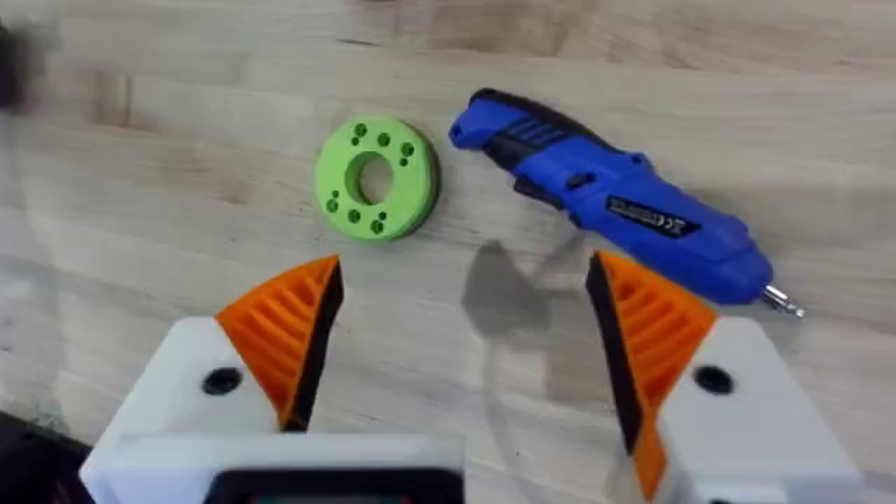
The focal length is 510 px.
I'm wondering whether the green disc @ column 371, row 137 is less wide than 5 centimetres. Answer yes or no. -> no
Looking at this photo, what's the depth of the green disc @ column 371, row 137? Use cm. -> It's roughly 35.7 centimetres from the lens.
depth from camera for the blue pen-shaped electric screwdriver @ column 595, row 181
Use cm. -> It's about 29.2 centimetres away.
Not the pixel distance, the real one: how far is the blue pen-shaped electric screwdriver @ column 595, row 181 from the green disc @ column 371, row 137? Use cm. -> They're about 15.7 centimetres apart.
